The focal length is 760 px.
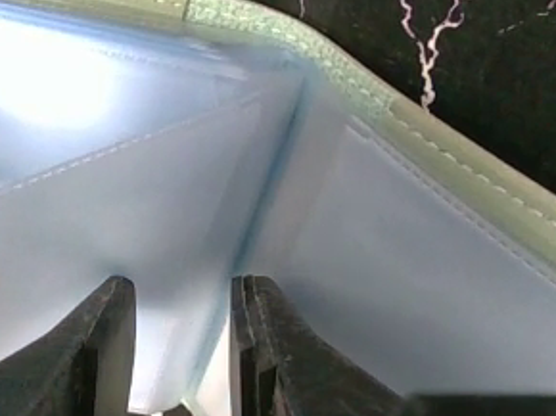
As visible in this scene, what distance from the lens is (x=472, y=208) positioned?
12.4 centimetres

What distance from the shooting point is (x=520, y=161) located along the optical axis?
0.414 ft

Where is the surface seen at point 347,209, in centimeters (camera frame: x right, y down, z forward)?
(1.2, 0.0, 13.6)

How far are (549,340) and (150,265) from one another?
7.3cm

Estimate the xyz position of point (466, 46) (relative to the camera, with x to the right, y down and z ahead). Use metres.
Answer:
(0.030, -0.026, 0.122)

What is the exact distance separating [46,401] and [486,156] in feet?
0.25

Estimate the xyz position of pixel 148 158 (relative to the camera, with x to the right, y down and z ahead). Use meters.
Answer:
(-0.023, -0.009, 0.131)

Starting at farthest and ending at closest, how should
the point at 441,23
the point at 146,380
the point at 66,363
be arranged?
the point at 146,380, the point at 441,23, the point at 66,363

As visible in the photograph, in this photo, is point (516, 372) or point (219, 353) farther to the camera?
point (219, 353)

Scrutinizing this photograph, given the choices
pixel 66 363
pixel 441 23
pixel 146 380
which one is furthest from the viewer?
pixel 146 380

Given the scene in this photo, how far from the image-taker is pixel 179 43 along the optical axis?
124 millimetres

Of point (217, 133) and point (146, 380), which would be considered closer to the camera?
point (217, 133)

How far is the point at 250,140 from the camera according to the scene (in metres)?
0.14

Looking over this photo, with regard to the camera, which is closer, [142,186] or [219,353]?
[142,186]

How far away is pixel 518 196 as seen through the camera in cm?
12.1

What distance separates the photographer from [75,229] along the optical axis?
13.8cm

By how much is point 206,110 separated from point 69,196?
0.097ft

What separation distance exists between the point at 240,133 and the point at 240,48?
15 mm

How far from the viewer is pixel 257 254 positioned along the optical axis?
0.502 feet

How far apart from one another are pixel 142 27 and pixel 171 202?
33 millimetres

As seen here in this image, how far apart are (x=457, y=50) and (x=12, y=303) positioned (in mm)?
95

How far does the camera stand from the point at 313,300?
0.480 feet

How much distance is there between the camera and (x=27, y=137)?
0.13m
